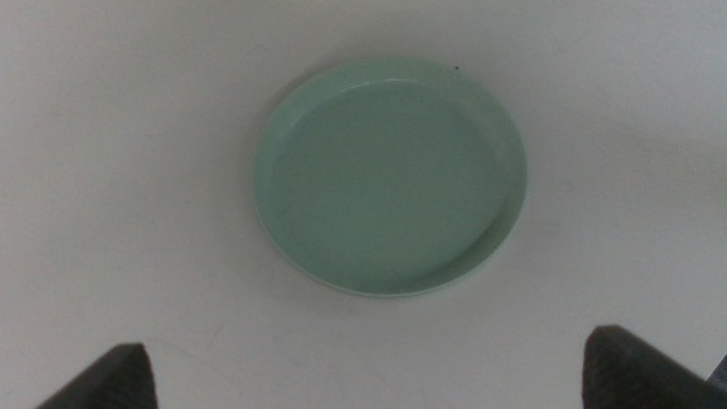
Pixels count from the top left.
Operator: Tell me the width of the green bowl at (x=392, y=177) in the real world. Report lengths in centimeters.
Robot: 19.2 centimeters.
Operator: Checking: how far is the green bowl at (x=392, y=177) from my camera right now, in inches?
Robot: 19.9 inches.
